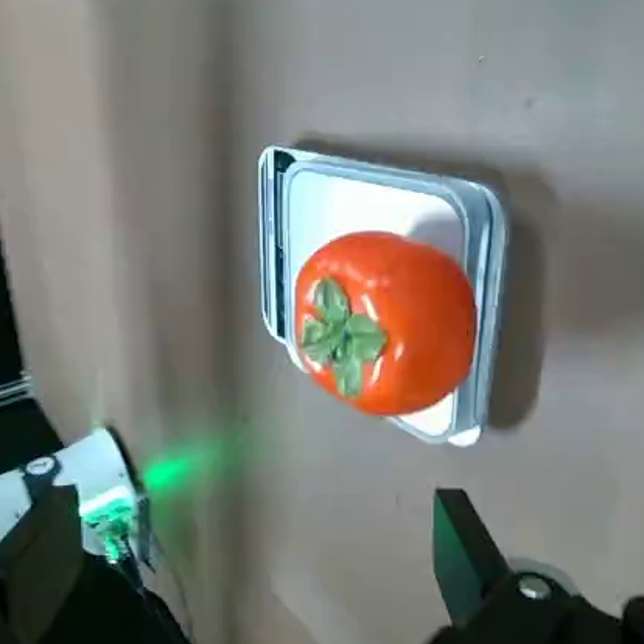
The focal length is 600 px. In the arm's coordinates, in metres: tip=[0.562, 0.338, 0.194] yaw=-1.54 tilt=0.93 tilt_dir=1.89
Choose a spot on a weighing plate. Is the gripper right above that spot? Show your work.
Weighing plate: at (330, 207)
Where the gripper would land: (615, 314)
Error right in the picture: about -0.150 m
Error up in the picture: about 0.027 m
Picture right, in the arm's axes = (cos(yaw), sin(yaw)) = (cos(-1.54), sin(-1.54)) = (0.031, -1.000)
Picture up, in the arm's axes = (-sin(yaw), cos(yaw)) = (1.000, 0.031)
Move = error right * picture right + error up * picture up = -0.150 * (0.031, -1.000) + 0.027 * (1.000, 0.031) = (0.022, 0.151) m
Goal = tip + move = (0.562, 0.338) + (0.022, 0.151) = (0.584, 0.489) m
Distance to move = sqrt(0.022^2 + 0.151^2) = 0.153 m
Lined up (within 0.02 m)? 0.153 >= 0.02, so no
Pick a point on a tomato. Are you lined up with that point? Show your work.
Tomato: at (413, 316)
Where the gripper would land: (615, 314)
Error right in the picture: about -0.040 m
Error up in the picture: about 0.009 m
Picture right, in the arm's axes = (cos(yaw), sin(yaw)) = (cos(-1.54), sin(-1.54)) = (0.031, -1.000)
Picture up, in the arm's axes = (-sin(yaw), cos(yaw)) = (1.000, 0.031)
Move = error right * picture right + error up * picture up = -0.040 * (0.031, -1.000) + 0.009 * (1.000, 0.031) = (0.008, 0.040) m
Goal = tip + move = (0.562, 0.338) + (0.008, 0.040) = (0.570, 0.378) m
Distance to move = sqrt(0.008^2 + 0.040^2) = 0.041 m
Lined up (within 0.02 m)? 0.041 >= 0.02, so no
